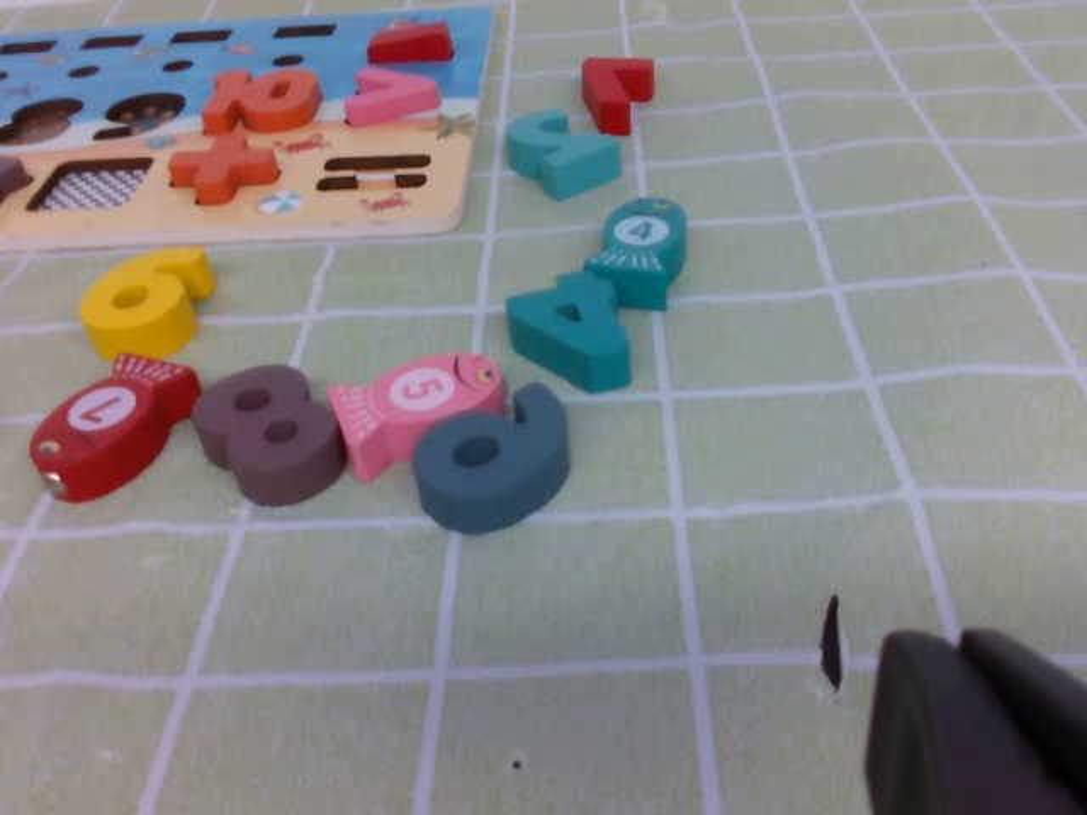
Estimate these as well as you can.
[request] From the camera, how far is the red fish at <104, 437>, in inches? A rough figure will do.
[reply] 9 inches
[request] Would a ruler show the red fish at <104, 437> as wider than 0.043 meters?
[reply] no
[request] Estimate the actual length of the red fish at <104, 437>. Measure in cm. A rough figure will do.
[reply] 4 centimeters
